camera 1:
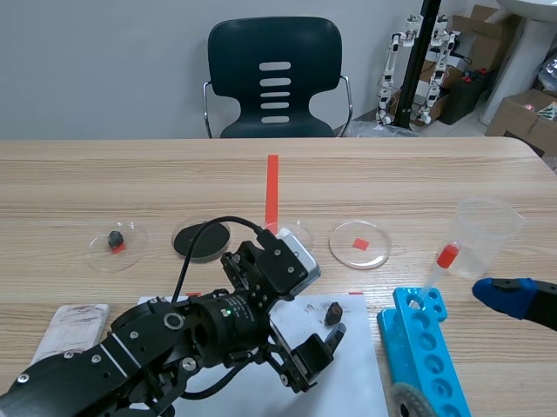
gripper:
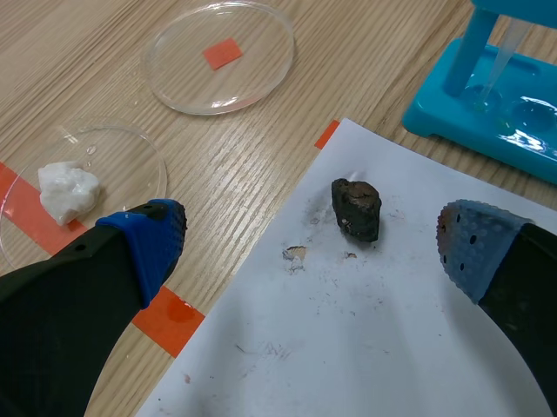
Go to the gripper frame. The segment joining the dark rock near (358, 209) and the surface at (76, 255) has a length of 0.10 m.
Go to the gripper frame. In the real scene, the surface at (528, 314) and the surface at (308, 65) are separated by 0.17 m, point to point.
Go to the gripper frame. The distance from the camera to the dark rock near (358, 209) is 0.13 m.
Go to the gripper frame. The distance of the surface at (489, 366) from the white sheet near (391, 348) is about 0.03 m.
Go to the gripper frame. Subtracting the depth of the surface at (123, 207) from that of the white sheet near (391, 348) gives -0.04 m.
